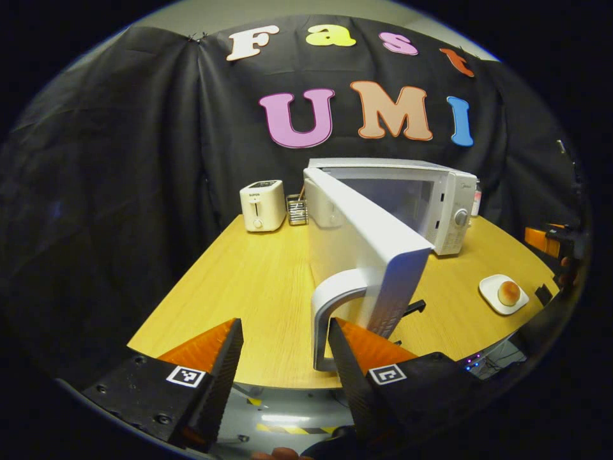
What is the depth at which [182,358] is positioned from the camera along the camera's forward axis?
0.233 ft

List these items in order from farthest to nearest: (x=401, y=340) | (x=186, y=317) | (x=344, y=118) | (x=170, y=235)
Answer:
(x=344, y=118) → (x=170, y=235) → (x=186, y=317) → (x=401, y=340)

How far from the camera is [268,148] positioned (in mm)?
772

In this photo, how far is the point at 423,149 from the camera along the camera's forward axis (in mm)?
697

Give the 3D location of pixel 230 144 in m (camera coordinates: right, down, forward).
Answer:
(-0.315, -0.423, 0.762)

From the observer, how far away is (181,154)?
62.7 centimetres

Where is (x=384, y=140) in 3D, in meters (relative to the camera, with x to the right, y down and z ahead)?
(0.320, -0.401, 0.707)

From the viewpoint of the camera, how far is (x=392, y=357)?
0.08 meters

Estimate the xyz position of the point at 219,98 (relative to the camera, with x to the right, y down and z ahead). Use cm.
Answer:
(-35.5, -65.8, 65.7)

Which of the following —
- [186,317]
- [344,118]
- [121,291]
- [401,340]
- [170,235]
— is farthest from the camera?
[344,118]

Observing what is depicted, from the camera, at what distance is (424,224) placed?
470mm

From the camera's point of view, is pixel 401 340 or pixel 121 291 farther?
pixel 121 291

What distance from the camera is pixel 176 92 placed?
1.716ft

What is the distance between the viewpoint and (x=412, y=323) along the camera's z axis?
0.27 metres

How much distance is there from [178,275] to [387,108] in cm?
106.1

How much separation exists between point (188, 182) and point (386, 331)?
0.81m

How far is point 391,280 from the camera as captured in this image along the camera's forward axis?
0.10 m

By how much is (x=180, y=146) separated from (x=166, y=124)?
0.12 m

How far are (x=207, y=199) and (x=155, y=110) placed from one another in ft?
1.63

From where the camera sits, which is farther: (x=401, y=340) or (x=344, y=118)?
(x=344, y=118)

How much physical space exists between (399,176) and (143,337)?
1.988 ft

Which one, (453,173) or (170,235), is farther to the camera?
(170,235)

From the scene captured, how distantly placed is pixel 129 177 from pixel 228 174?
0.46 m
